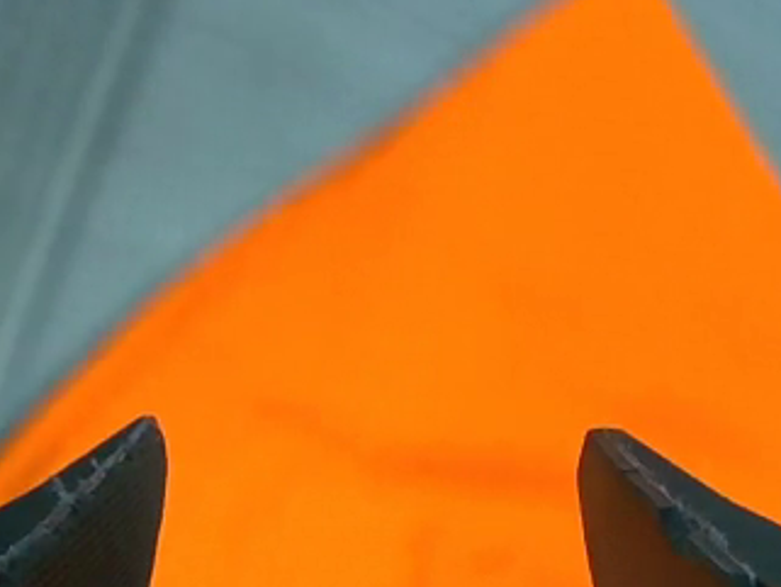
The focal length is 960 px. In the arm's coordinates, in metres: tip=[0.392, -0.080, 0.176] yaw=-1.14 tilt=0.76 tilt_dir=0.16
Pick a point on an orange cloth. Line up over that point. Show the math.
Orange cloth: pixel (570, 249)
Where the gripper would land: (261, 309)
Error right in the picture ≈ 0.103 m
Error up in the picture ≈ 0.018 m
Picture right, in the arm's axes = (cos(yaw), sin(yaw)) = (cos(-1.14), sin(-1.14)) = (0.418, -0.909)
Picture up, in the arm's axes = (-sin(yaw), cos(yaw)) = (0.909, 0.418)
Move = error right × picture right + error up × picture up = 0.103 × (0.418, -0.909) + 0.018 × (0.909, 0.418) = (0.059, -0.086) m
New position = tip + move = (0.392, -0.080) + (0.059, -0.086) = (0.451, -0.166) m
Distance to move = √(0.059² + (-0.086)²) = 0.104 m
Lined up before moving (within 0.02 m)? 0.104 ≥ 0.02, so no
